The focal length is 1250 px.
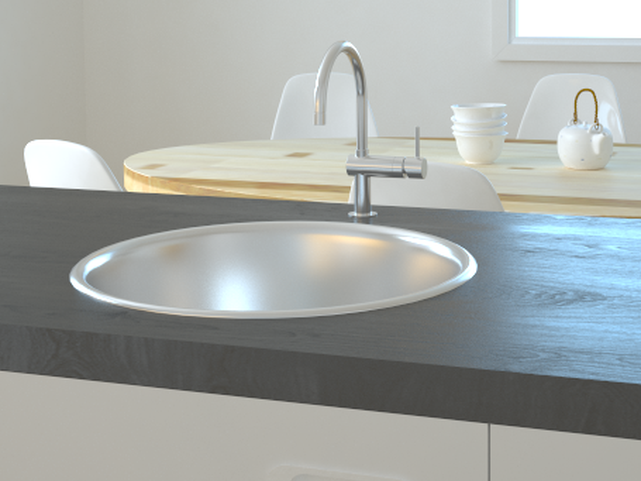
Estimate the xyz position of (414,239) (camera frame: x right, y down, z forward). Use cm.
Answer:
(10, 0, 139)

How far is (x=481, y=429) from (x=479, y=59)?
4.11 meters

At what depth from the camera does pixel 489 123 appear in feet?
10.8

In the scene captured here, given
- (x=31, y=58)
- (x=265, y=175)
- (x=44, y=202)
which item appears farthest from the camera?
(x=31, y=58)

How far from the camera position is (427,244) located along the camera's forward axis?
4.48 ft

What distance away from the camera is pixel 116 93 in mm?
5569

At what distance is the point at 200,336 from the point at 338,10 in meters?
4.20

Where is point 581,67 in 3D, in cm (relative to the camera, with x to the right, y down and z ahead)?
(102, -67, 479)

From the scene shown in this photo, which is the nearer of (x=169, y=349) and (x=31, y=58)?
(x=169, y=349)

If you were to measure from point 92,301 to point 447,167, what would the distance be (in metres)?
1.20

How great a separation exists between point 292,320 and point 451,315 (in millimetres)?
136

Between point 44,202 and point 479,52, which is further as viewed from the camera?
point 479,52

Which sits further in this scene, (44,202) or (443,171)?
(443,171)

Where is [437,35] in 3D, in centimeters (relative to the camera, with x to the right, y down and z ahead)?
(47, -82, 498)

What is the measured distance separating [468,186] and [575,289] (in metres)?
1.10

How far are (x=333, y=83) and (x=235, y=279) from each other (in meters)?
2.94

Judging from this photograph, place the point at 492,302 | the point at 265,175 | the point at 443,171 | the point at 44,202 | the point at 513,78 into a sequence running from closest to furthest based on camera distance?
the point at 492,302 → the point at 44,202 → the point at 443,171 → the point at 265,175 → the point at 513,78

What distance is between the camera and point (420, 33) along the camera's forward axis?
16.4 ft

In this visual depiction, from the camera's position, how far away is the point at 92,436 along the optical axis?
107 centimetres

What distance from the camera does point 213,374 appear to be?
1018 mm

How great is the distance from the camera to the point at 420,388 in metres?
0.96

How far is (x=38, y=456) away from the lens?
3.60 feet

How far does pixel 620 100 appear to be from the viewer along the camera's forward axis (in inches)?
188
